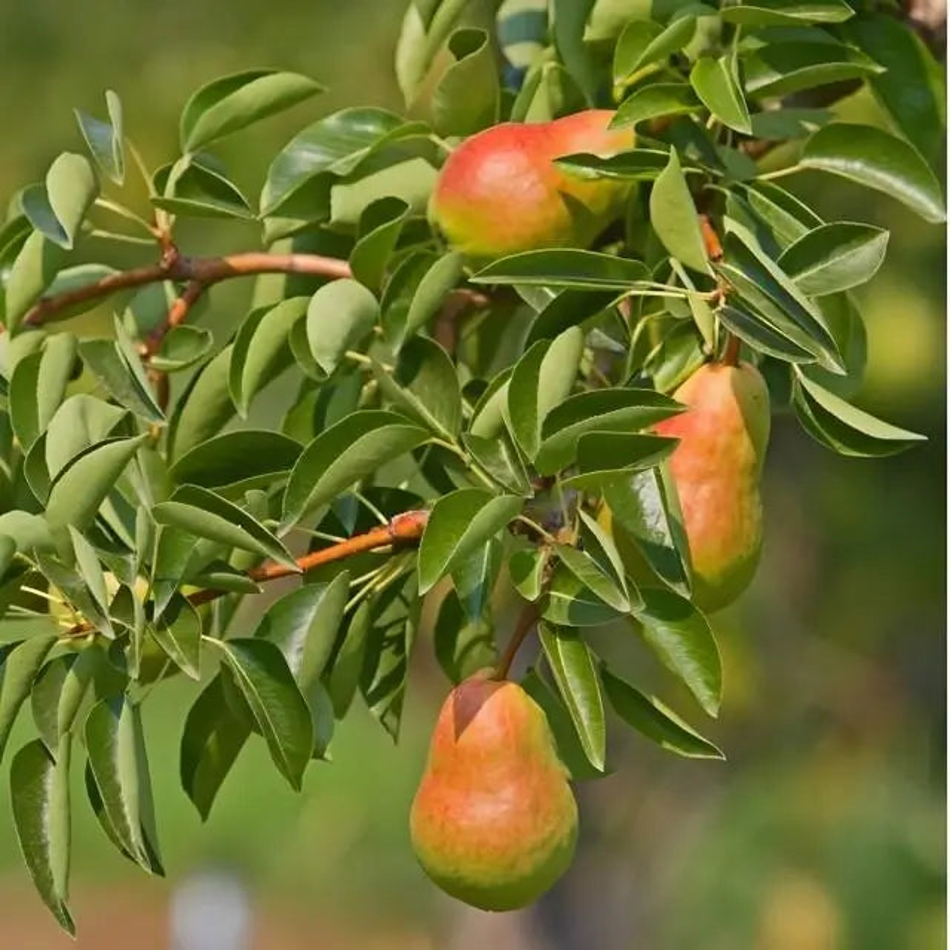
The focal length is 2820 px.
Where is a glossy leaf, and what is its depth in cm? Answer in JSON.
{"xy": [578, 688], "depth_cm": 104.8}
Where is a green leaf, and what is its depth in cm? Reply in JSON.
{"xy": [45, 823], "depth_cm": 105.4}
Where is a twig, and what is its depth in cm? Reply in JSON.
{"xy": [308, 561], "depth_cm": 106.6}
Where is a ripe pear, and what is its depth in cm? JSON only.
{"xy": [722, 475], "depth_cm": 108.0}
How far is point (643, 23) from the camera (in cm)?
114.9
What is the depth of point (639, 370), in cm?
111.2
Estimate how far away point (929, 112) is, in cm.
124.0
